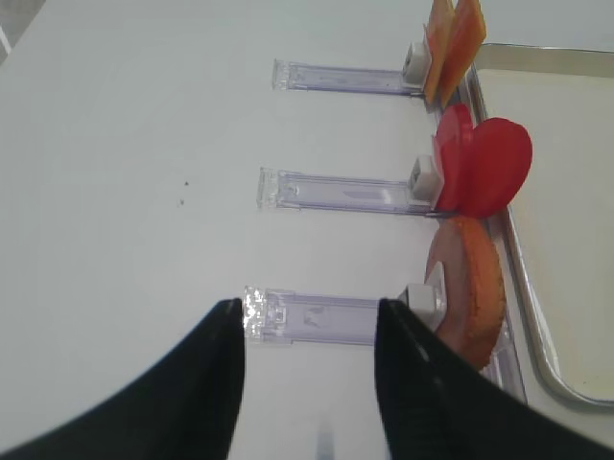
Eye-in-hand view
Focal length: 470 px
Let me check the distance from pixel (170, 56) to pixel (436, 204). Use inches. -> About 12.6 inches
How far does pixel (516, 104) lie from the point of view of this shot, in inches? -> About 18.7 inches
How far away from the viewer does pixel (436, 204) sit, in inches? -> About 14.9 inches
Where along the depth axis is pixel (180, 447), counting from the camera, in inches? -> About 2.5 inches
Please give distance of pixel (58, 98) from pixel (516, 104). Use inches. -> About 17.7 inches
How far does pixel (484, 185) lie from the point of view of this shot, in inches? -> About 13.3 inches
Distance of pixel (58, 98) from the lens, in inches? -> About 17.9 inches
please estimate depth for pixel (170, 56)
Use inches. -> About 19.7 inches
